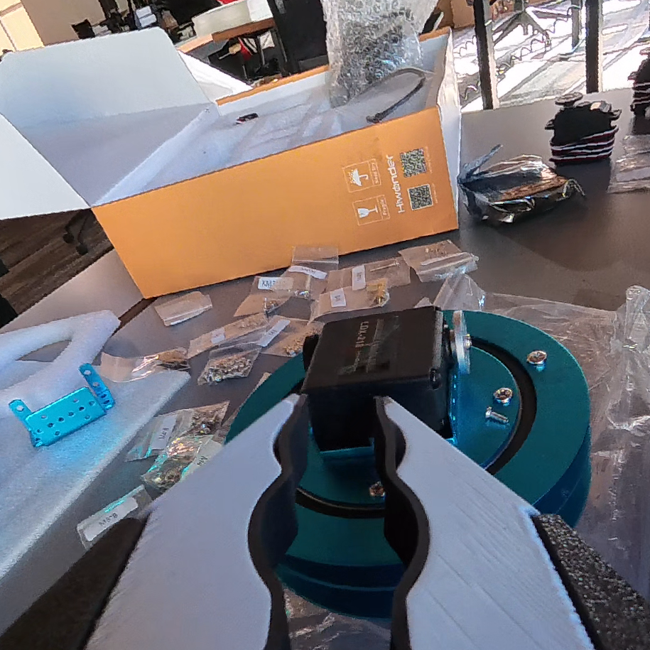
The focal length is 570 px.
Estimate depth: the surface at (x=363, y=442).
~169 millimetres.
The surface at (x=55, y=79) — depth?
~808 millimetres.
Estimate the distance between the camera and the surface at (x=455, y=213).
~456 millimetres.
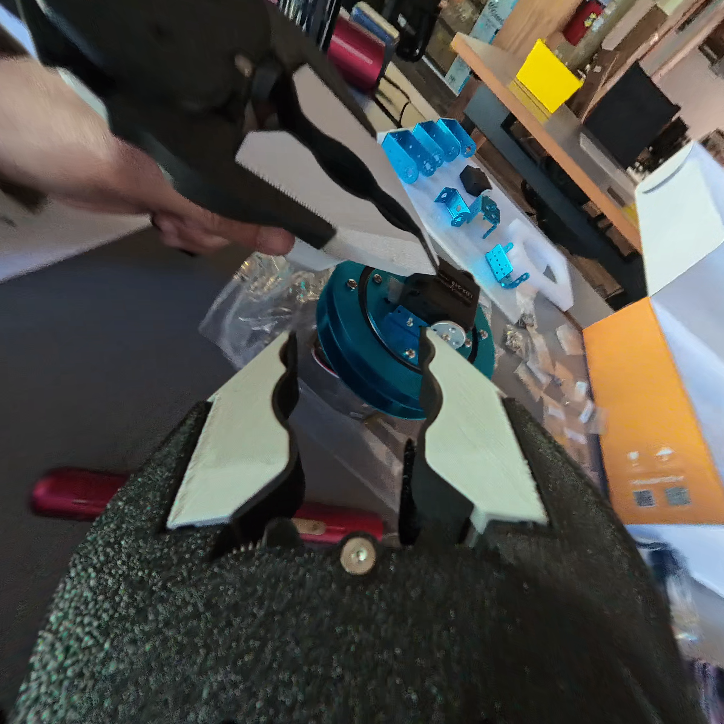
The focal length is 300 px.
Estimate depth: the surface at (x=39, y=38).
~80 millimetres.
The surface at (x=591, y=57) — depth?
~3189 millimetres.
Estimate the distance between the camera and the surface at (x=240, y=392).
~94 millimetres.
